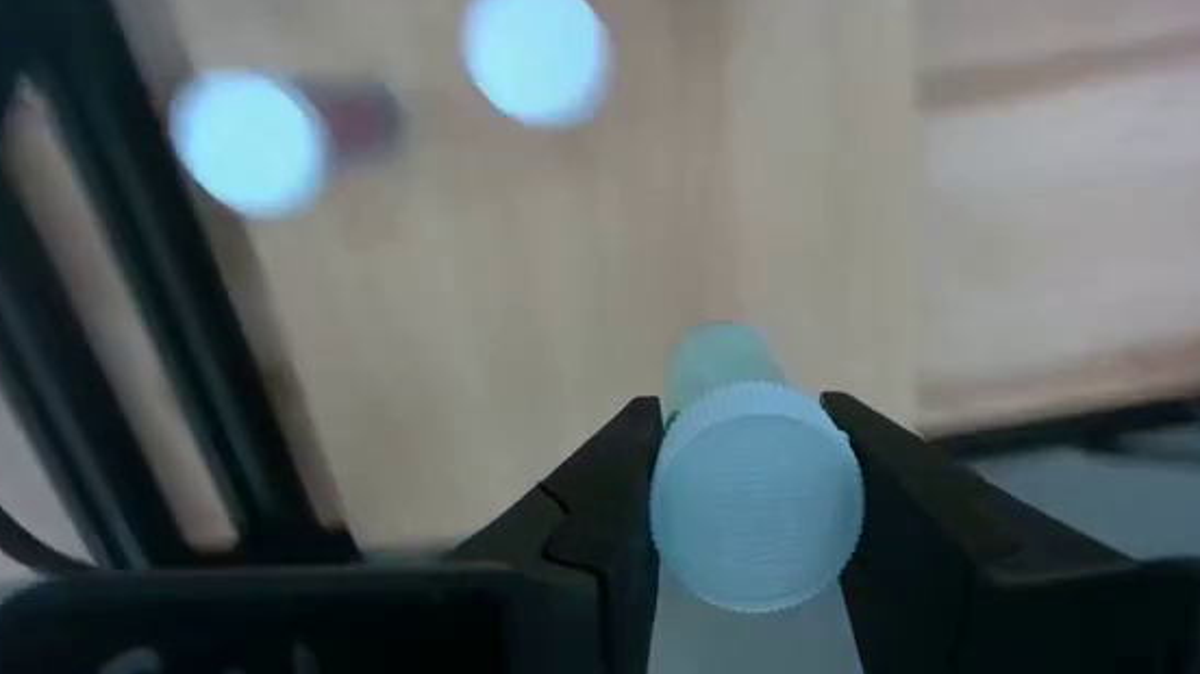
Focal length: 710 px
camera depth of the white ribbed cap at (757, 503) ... 78 millimeters
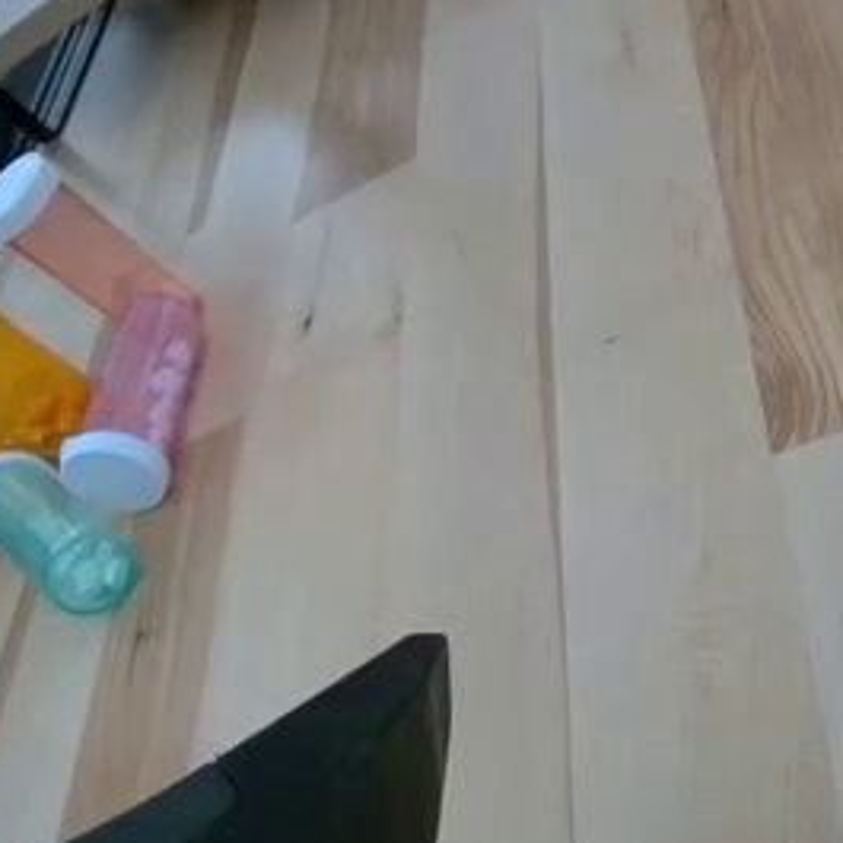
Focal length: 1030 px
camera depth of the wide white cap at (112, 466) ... 263 millimeters
